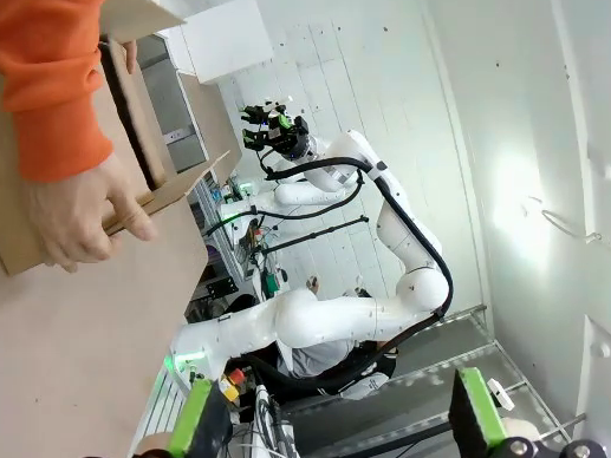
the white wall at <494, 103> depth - 2.9 meters
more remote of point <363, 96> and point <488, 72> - point <363, 96>
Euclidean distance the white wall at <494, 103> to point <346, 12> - 1.3 meters
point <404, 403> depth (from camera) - 3.3 meters
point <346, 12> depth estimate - 3.1 meters
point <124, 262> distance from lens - 0.7 meters
